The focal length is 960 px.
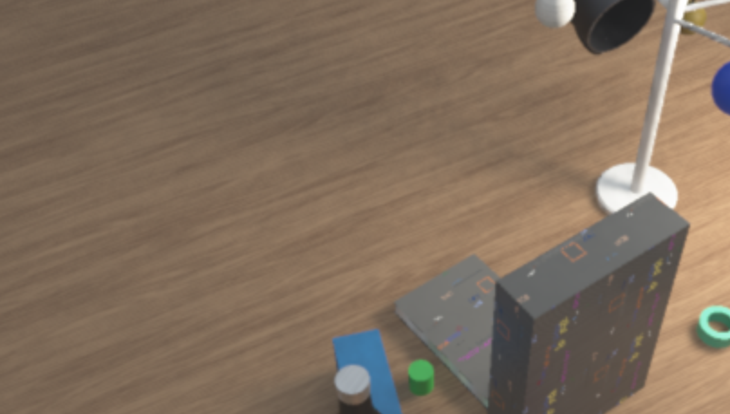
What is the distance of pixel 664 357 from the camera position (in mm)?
1105

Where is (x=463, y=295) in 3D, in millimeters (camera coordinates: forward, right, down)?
(1163, 121, 108)

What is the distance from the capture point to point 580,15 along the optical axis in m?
1.100

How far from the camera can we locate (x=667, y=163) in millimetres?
1329

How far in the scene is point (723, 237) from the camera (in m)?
1.228

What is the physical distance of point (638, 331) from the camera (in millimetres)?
967

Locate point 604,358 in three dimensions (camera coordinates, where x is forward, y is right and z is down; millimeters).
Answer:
(958, 244, 154)

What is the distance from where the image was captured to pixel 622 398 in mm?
1058

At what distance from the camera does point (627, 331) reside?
37.41 inches

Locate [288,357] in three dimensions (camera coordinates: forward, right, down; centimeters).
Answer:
(114.1, -8.9, 17.8)

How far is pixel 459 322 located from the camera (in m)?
1.134

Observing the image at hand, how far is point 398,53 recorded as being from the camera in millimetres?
1536
